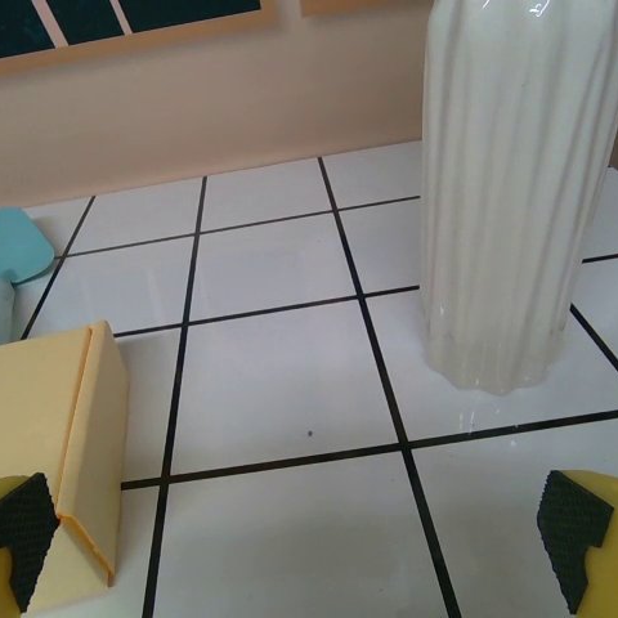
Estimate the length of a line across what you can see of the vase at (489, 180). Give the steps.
True size ≈ 5.7 cm
Edge pixels: (423, 167), (596, 202)
Apparent size = sqrt((596 - 423)^2 + (202 - 167)^2) = 177 px
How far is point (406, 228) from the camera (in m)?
0.33
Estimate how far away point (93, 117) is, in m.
0.44
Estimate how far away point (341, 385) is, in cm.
23.5
